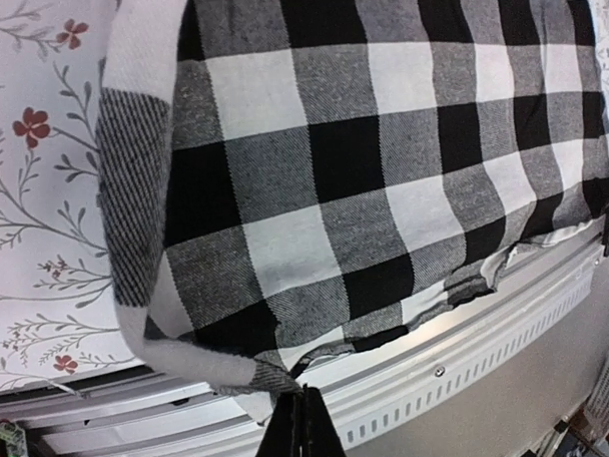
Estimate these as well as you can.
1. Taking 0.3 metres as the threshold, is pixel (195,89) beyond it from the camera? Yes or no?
No
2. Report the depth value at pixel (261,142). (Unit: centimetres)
That's 14.9 centimetres.
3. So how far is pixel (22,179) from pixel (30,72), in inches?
Estimated: 2.0 inches.
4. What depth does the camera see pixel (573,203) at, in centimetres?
Approximately 22.5 centimetres.
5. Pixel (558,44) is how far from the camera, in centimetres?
Pixel (558,44) sits about 18.2 centimetres away.
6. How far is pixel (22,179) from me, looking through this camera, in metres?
I'd say 0.121 metres.
